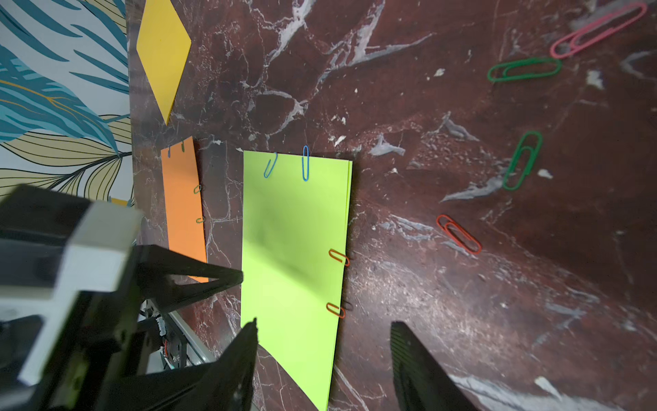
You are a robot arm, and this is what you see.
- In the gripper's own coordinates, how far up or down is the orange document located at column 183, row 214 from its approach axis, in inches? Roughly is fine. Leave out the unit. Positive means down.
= 4
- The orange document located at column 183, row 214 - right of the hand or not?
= No.
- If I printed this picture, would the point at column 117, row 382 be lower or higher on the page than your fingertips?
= Lower.
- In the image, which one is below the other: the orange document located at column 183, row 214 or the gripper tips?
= The gripper tips.
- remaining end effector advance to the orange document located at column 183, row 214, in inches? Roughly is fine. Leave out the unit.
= 11
